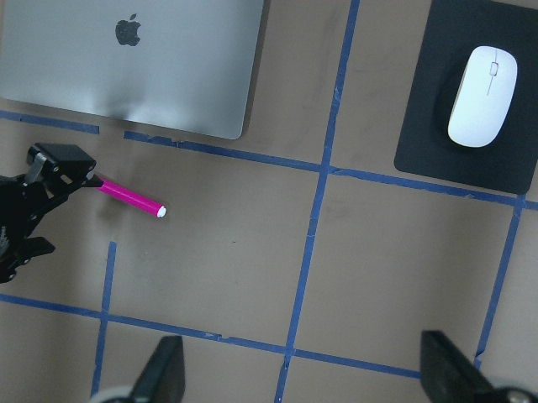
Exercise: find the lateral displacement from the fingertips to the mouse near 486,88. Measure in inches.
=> right by 8.9 inches
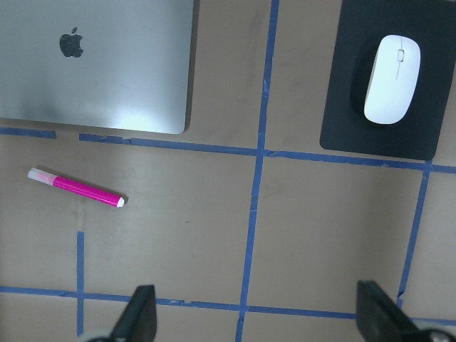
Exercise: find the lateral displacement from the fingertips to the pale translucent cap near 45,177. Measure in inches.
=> left by 10.6 inches
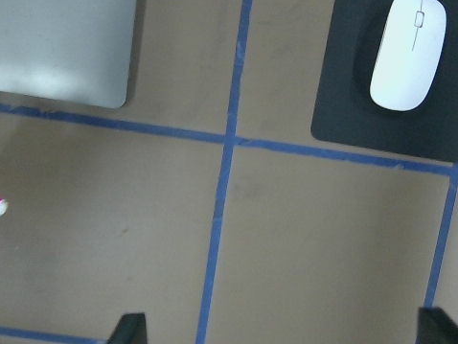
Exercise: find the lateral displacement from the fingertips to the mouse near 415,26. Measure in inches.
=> right by 5.8 inches
